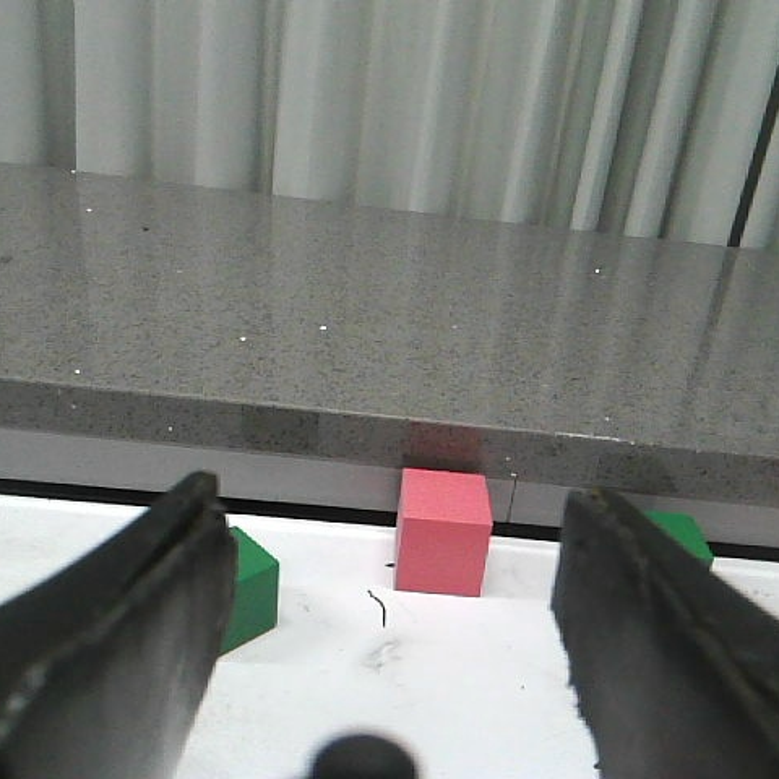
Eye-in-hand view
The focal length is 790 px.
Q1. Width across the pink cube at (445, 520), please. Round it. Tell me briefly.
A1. The real-world width of the pink cube at (445, 520) is close to 0.06 m.

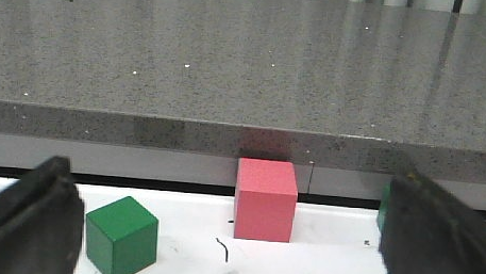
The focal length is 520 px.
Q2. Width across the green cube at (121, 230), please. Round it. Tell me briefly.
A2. The real-world width of the green cube at (121, 230) is close to 0.07 m.

